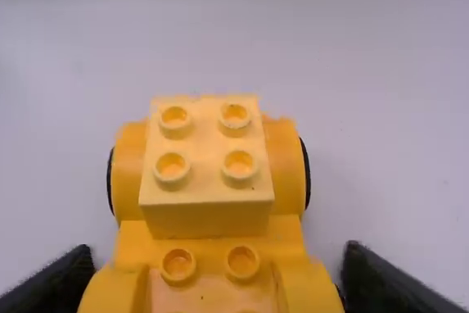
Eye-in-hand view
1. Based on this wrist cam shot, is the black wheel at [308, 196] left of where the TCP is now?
no
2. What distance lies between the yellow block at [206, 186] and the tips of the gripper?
About 3.3 cm straight-line.
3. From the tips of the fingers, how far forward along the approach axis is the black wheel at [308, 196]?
The black wheel at [308, 196]: 0.9 cm.
